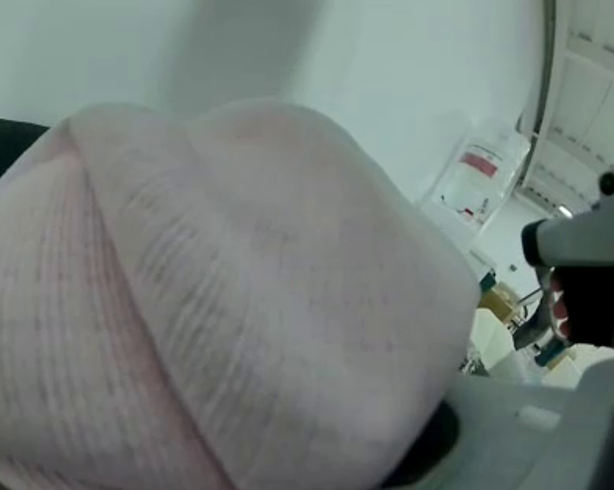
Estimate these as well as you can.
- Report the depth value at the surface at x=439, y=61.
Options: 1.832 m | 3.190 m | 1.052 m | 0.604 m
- 0.604 m
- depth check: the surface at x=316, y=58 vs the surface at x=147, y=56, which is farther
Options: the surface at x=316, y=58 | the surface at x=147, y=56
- the surface at x=316, y=58
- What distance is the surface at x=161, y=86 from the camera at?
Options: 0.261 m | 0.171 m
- 0.261 m
